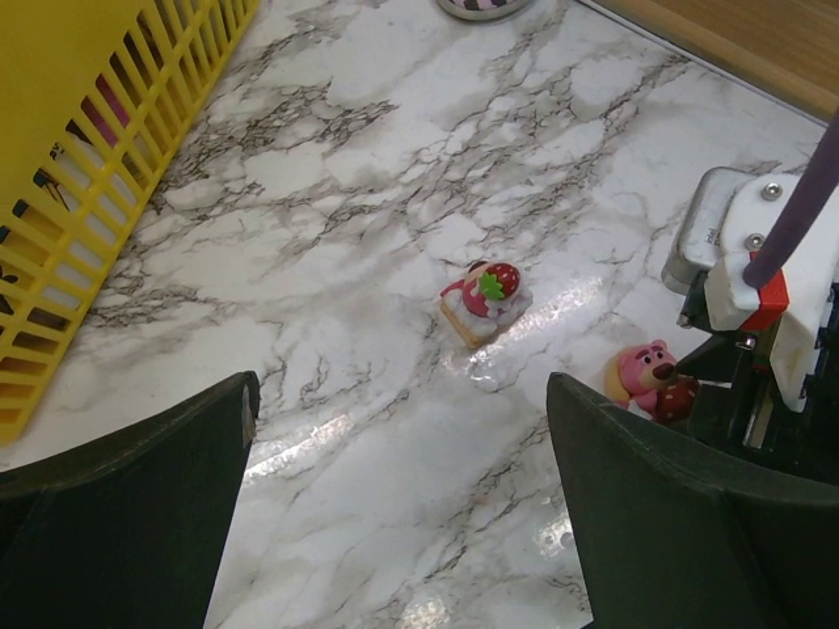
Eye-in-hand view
(1) Tell me how much farther the gripper must advance to line up with the pink bear at x=643, y=370. Round it.
Solution: 4 inches
(2) Is the robot's tool lined up with the strawberry cake toy at x=485, y=302, allowing 2 inches of error?
Solution: No
(3) What is the lateral distance, with direction, from the gripper tips to the pink bear at x=643, y=370? Round it.
Solution: Right 6 inches
